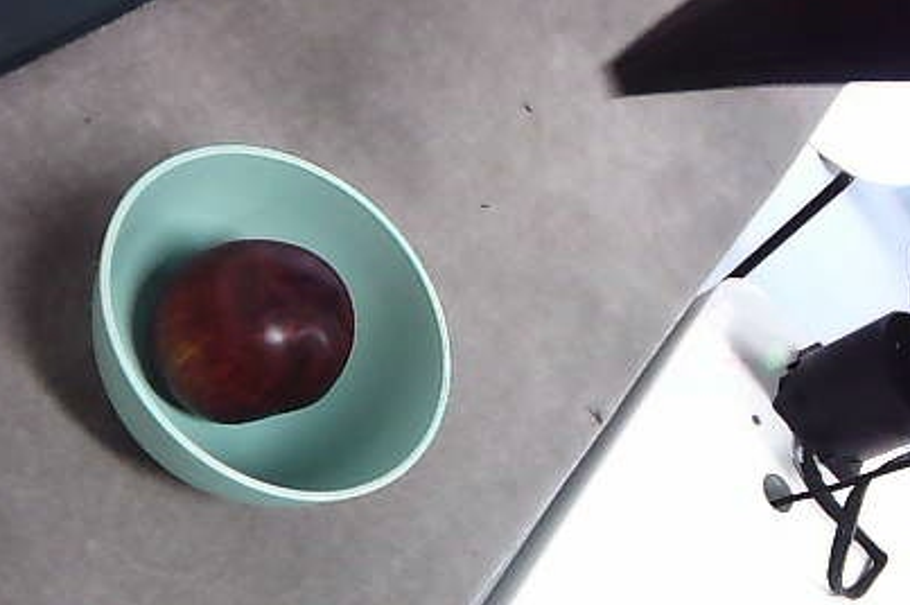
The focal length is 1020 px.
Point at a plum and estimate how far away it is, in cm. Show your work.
Pixel: (249, 332)
Edges: (152, 331), (353, 331)
Apparent span = 353 - 152 = 201 px
Physical span: about 6.5 cm
Depth = focal length * physical span / apparent span = 1020 * 6.5 / 201 = 33.0 cm
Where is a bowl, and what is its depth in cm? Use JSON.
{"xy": [394, 393], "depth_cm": 35.9}
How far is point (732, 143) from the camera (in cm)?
58.2
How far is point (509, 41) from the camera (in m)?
0.51
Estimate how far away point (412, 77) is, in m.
0.46
